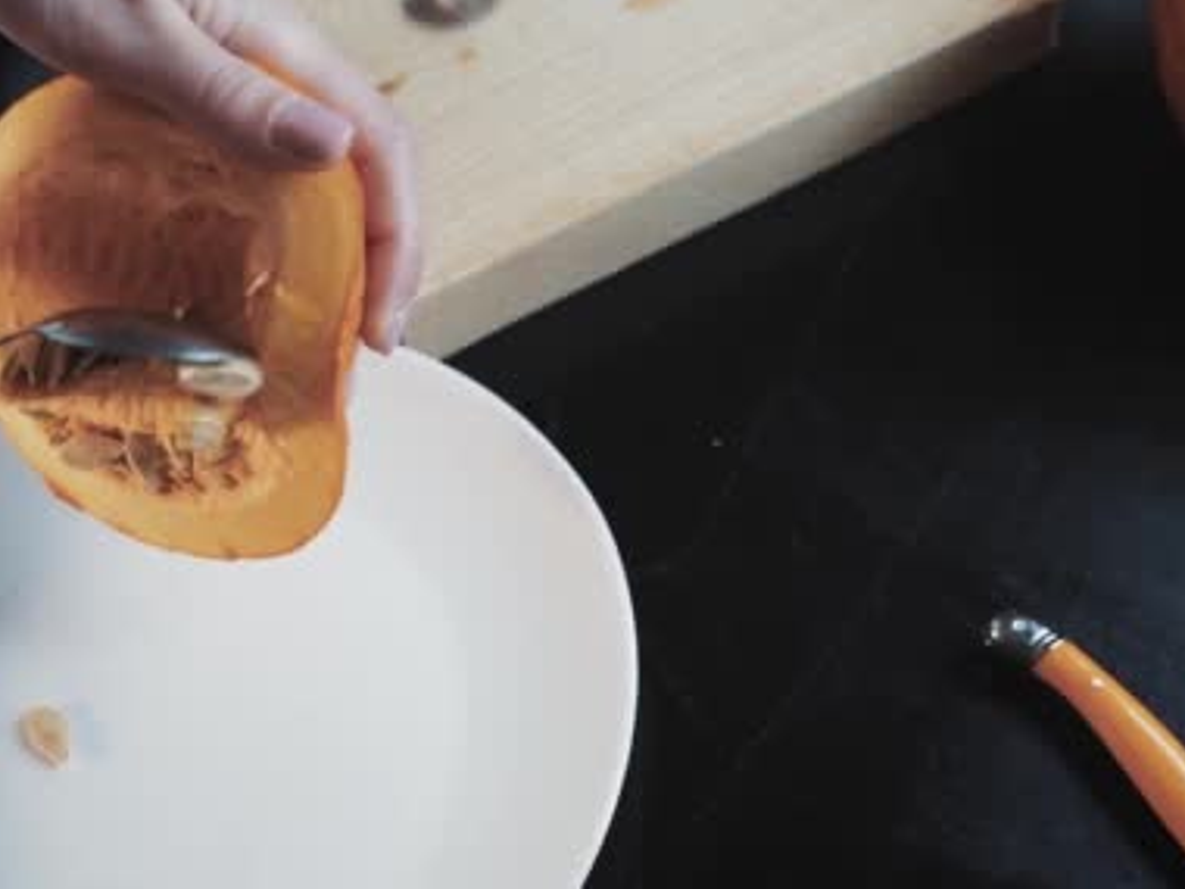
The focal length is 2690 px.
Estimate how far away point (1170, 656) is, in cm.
82.4
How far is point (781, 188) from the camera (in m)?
0.95
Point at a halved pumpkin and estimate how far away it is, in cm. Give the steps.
Position in the image: (179, 260)
Edge pixels: (23, 104), (304, 541)
Size in the image = √((304 - 23)² + (541 - 104)²) = 520 px
Physical size ≈ 14.4 cm
Depth = focal length · physical size / size in the image = 2690 · 14.4 / 520 = 74.5 cm
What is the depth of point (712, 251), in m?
0.93
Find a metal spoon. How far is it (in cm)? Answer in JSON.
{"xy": [151, 341], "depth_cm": 74.6}
